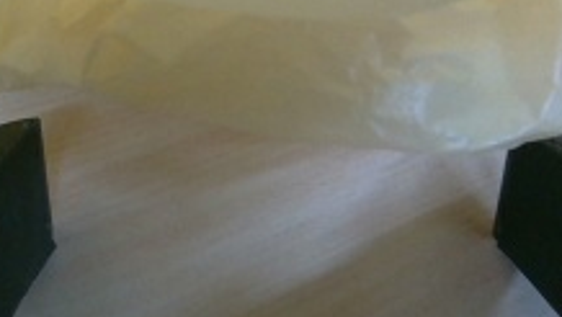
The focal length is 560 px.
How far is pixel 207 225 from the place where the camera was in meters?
0.107

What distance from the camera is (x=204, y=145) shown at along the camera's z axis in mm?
105

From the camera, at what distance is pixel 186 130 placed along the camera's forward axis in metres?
0.100

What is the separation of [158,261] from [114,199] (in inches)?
0.59

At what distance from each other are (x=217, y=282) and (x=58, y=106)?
0.043 metres

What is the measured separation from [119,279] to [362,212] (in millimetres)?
47

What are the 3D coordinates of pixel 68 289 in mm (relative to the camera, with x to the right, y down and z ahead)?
(-38, 24, 98)

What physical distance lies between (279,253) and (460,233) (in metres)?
0.034

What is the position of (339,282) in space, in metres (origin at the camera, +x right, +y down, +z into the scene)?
(0.010, 0.022, 0.105)

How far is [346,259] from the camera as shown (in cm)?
10.7

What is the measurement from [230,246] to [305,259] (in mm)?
14

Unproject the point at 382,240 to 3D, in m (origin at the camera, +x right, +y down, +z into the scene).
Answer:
(0.019, 0.015, 0.110)

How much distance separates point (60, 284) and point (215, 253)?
0.093ft

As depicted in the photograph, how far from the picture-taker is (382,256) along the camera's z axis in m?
0.108

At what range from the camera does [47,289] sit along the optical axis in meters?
0.097

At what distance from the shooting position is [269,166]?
0.107 meters

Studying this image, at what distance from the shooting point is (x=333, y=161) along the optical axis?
107 mm

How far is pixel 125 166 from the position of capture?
0.110 metres
